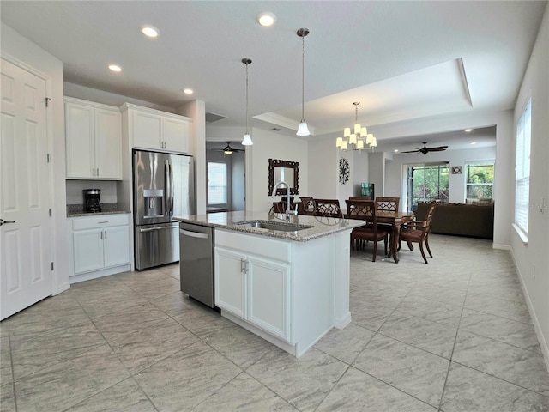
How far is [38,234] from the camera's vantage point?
2.75m

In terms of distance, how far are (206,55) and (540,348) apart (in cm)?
381

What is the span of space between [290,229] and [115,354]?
1567 mm

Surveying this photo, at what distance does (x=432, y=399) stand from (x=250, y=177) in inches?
205

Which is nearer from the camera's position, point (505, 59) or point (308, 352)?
point (308, 352)

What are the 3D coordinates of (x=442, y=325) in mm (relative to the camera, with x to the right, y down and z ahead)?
(1390, 992, 2266)

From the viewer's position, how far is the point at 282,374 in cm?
168

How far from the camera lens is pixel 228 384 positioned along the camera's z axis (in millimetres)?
1588

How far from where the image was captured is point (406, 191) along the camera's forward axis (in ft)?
37.3

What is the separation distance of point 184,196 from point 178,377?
2939 millimetres

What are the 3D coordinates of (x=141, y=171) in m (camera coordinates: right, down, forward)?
(-1.84, -0.48, 3.77)

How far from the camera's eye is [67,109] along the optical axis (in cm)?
333

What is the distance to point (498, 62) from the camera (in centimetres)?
307

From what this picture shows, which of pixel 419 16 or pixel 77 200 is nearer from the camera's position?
pixel 419 16

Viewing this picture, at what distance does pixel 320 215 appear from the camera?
14.4ft

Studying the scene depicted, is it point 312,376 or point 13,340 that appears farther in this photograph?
point 13,340

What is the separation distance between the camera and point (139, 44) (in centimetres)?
269

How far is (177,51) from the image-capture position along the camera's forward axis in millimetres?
2820

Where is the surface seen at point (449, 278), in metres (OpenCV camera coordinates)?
(2.22, 0.92, 3.47)

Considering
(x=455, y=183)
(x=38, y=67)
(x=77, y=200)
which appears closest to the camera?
(x=38, y=67)

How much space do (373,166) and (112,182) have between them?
9.06 metres

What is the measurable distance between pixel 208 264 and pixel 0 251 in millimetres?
1763

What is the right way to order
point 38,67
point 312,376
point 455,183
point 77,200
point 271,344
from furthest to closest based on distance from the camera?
point 455,183, point 77,200, point 38,67, point 271,344, point 312,376
